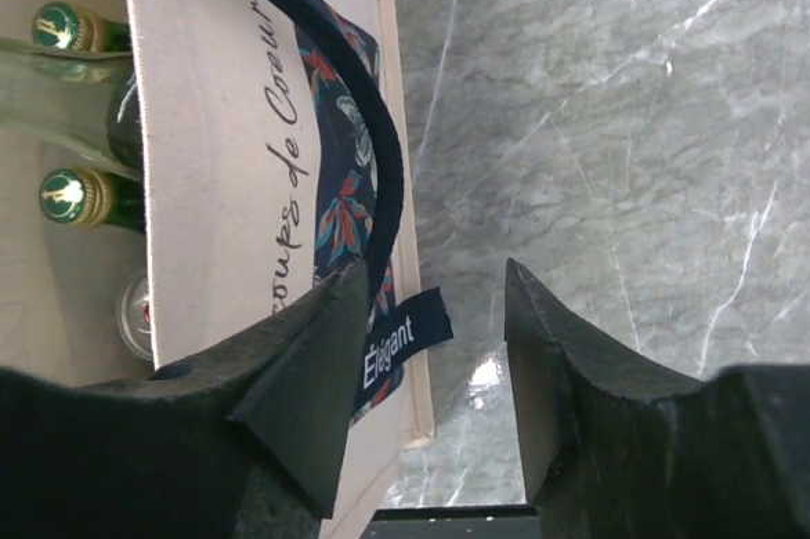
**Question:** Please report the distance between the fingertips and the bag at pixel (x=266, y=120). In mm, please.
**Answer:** 93 millimetres.

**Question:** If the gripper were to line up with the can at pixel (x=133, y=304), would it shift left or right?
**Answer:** Left.

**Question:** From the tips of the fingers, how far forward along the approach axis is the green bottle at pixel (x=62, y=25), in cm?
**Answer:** 13.7 centimetres.

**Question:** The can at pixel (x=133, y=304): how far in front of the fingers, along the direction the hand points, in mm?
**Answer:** 66 millimetres.

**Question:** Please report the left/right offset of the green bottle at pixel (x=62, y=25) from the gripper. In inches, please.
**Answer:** 6.8 inches to the left.

